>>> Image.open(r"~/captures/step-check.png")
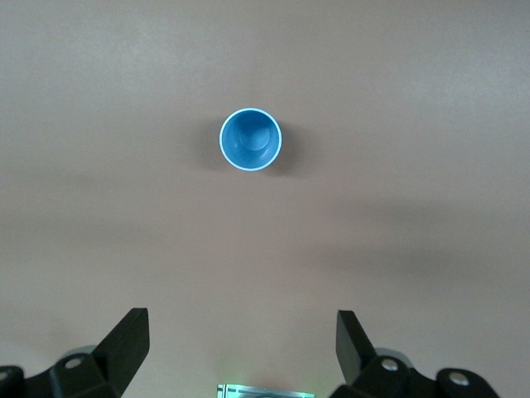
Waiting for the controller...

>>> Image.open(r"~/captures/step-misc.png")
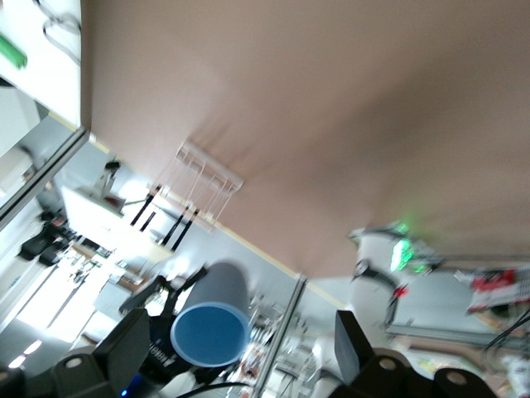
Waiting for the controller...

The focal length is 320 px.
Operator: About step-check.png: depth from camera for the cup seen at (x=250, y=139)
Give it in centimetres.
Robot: Its depth is about 50 cm.
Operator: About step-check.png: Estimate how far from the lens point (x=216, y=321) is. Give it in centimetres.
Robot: Somewhere near 58 cm.
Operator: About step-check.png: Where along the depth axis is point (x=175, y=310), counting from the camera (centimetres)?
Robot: The camera is 58 cm from point (x=175, y=310).
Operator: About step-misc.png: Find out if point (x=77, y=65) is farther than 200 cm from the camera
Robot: No
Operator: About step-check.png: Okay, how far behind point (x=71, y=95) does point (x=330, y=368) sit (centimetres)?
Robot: It's 10 cm farther away.
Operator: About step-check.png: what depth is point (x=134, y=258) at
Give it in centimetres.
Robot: About 56 cm from the camera.
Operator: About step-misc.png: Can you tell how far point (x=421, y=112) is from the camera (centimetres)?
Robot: It's about 56 cm away.
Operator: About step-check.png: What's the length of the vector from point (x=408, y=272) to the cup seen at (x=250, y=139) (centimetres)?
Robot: It comes to 35 cm.
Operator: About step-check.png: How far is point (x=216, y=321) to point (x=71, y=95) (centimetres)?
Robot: Somewhere around 45 cm.
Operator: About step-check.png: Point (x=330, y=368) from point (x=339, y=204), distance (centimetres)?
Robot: Close to 32 cm.
